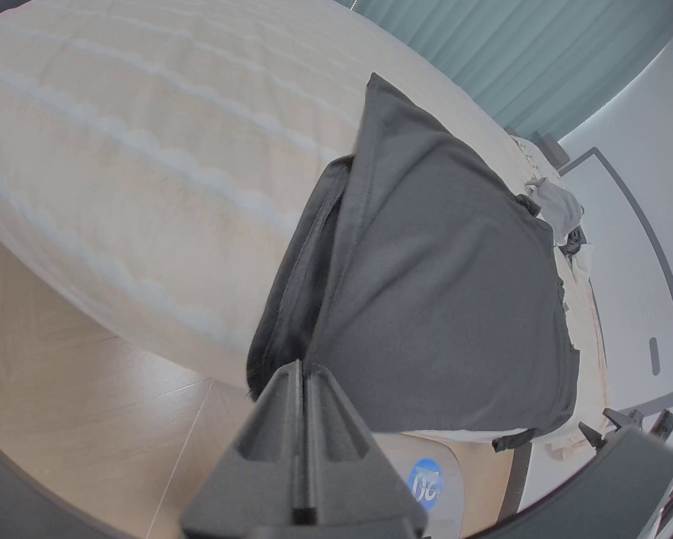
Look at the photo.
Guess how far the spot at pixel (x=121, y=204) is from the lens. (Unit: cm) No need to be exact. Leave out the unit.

9

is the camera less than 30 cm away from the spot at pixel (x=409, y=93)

No

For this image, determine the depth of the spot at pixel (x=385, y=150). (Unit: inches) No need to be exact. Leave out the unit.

9

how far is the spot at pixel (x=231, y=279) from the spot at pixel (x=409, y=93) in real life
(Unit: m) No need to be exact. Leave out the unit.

0.48

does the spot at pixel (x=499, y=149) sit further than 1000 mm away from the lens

No

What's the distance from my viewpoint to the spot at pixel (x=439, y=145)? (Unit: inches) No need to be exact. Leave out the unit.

11

